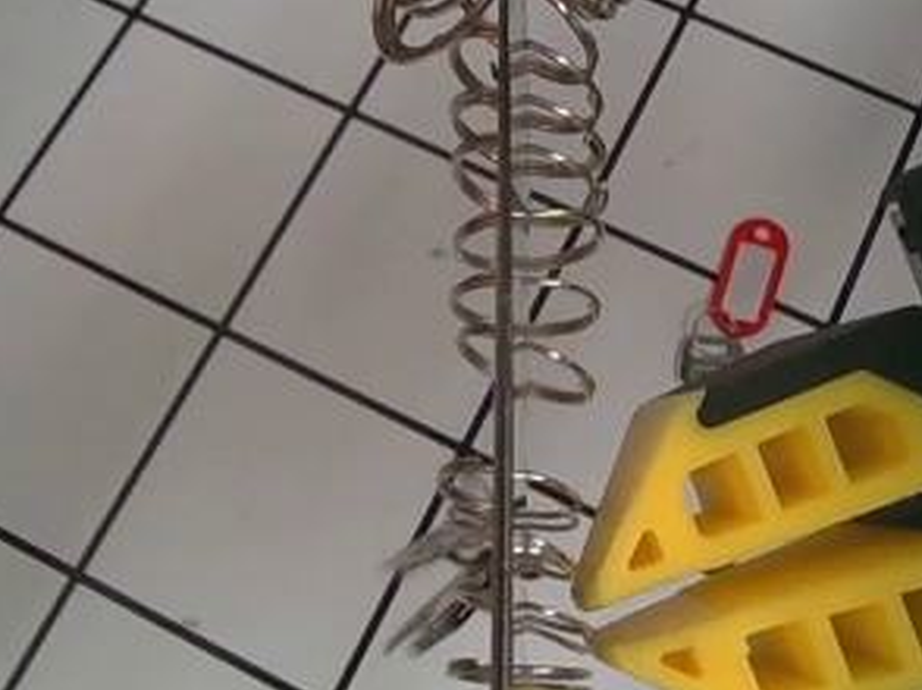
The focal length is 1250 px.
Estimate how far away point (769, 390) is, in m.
0.187
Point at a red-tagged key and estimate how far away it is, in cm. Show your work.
Position in the image: (757, 246)
Edges: (732, 337), (766, 219)
Size in pixels = √((766 − 732)² + (337 − 219)²) = 123 px
Physical size ≈ 4.8 cm
Depth = focal length × physical size ÷ size in pixels = 1250 × 4.8 ÷ 123 = 48.8 cm
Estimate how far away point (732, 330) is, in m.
0.456
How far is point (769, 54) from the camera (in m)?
0.494
